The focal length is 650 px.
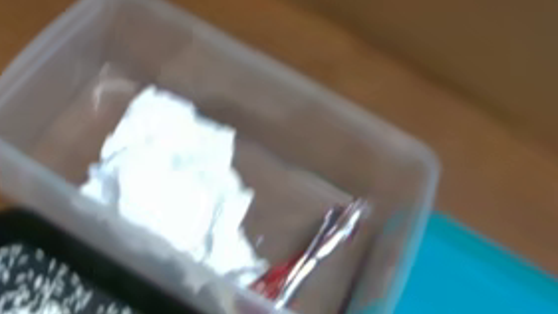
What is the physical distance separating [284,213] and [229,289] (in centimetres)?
15.8

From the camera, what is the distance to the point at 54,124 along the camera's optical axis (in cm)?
55.0

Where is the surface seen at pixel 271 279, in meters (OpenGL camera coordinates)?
(-0.007, -0.095, -0.515)

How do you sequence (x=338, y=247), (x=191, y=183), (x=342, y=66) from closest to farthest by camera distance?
(x=191, y=183) < (x=338, y=247) < (x=342, y=66)

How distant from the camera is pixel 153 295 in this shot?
18.81 inches

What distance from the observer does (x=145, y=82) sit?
59.7 cm

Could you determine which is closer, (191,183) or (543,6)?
(191,183)

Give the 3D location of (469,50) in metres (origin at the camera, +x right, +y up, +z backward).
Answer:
(0.199, 0.112, -0.677)

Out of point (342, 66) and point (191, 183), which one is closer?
point (191, 183)

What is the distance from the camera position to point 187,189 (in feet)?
1.705

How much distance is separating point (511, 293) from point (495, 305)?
0.90 inches

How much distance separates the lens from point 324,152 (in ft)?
1.869

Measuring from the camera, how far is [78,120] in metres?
0.558

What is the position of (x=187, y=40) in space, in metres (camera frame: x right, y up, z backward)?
(-0.077, 0.098, -0.536)

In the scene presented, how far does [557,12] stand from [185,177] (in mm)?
377

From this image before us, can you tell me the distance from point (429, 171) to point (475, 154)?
0.612 ft

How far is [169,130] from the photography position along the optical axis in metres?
0.565

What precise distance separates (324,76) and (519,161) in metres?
0.226

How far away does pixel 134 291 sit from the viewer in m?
0.482

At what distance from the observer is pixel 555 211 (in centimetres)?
67.2

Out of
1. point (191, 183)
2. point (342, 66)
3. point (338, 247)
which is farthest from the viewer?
point (342, 66)

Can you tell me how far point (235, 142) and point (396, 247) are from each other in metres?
0.181
